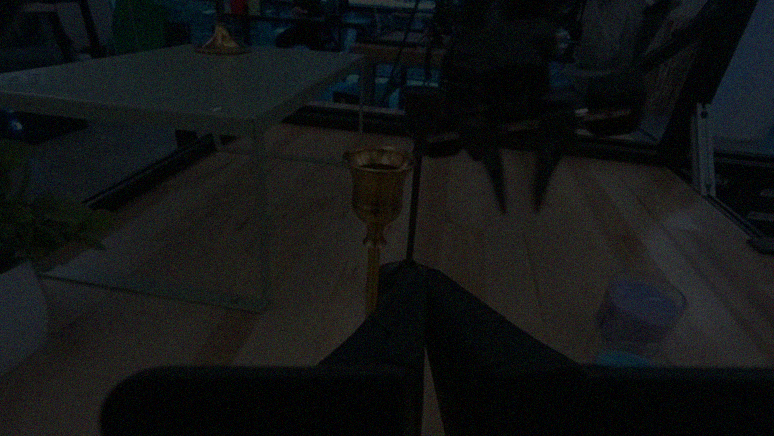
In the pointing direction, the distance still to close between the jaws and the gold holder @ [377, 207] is 74 mm.
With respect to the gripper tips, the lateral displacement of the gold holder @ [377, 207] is 16 mm left.
